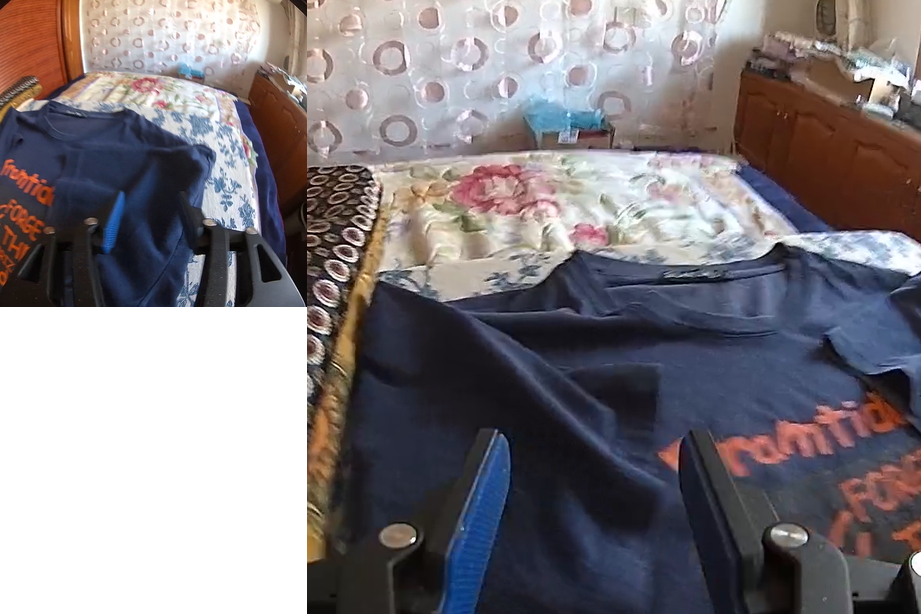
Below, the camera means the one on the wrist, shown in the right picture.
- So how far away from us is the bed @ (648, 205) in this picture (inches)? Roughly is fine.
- It's about 46 in away.
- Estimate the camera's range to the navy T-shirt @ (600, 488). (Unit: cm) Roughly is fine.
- Around 21 cm.
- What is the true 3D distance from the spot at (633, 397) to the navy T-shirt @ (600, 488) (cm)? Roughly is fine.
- roughly 6 cm
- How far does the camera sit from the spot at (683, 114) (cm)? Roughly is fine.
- Approximately 209 cm.
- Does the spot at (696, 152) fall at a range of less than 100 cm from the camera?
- No
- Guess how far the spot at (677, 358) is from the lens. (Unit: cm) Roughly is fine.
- Roughly 30 cm.
